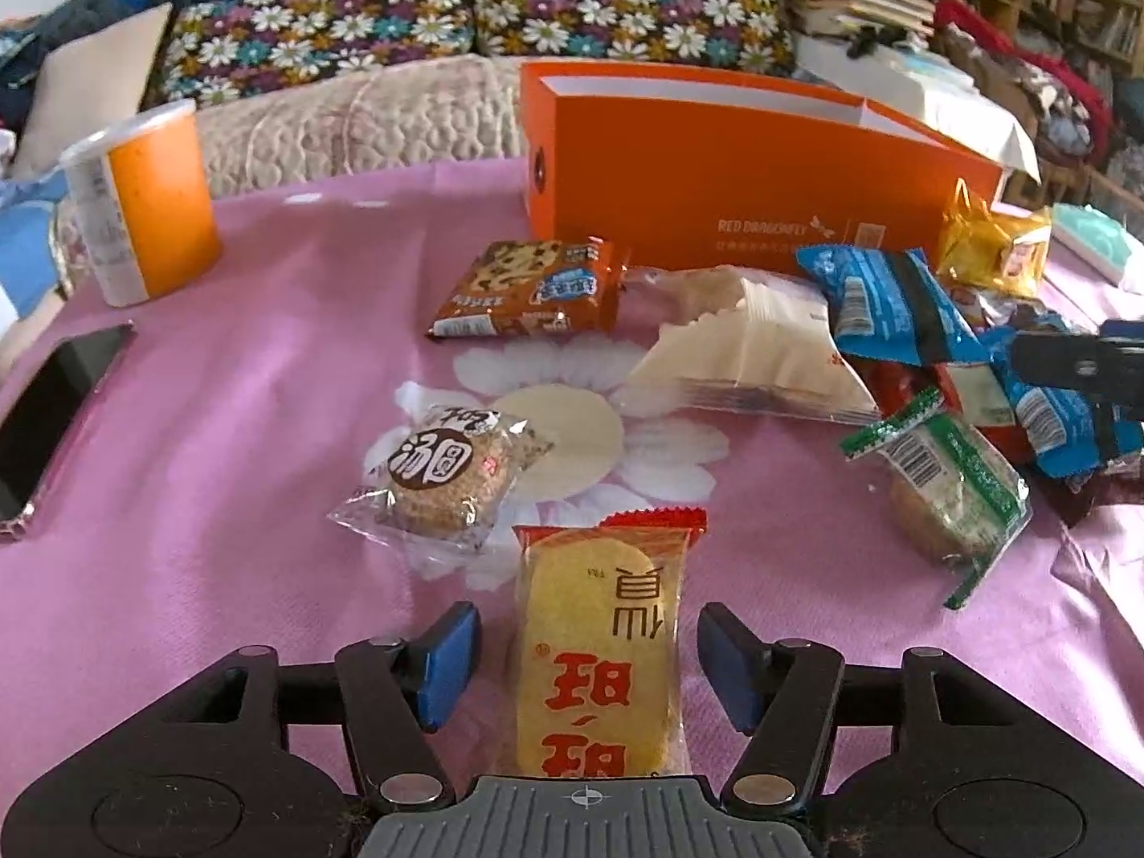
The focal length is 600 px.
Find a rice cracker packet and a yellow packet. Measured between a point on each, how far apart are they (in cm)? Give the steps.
Rice cracker packet: pixel (601, 646), depth: about 13.4 cm
Yellow packet: pixel (992, 243), depth: about 27.0 cm
Gap across the image: about 28.5 cm
Depth gap = 27.0 - 13.4 = 13.6 cm
Straight-line distance = sqrt(gap across the image^2 + depth gap^2) = sqrt(28.5^2 + 13.6^2) = 31.6 cm
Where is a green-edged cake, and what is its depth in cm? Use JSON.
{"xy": [951, 485], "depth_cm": 18.4}
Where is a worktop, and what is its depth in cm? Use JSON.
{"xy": [179, 598], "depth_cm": 15.9}
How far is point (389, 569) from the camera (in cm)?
17.6
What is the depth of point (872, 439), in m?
0.20
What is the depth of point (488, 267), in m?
0.27
